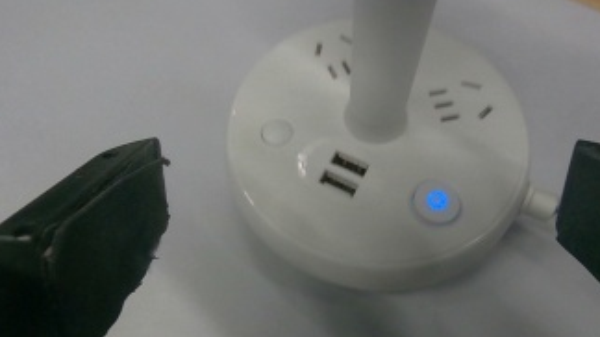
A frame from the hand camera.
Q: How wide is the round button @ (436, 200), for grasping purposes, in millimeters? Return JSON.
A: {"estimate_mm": 15}
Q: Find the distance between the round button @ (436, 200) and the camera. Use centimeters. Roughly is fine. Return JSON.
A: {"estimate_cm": 14}
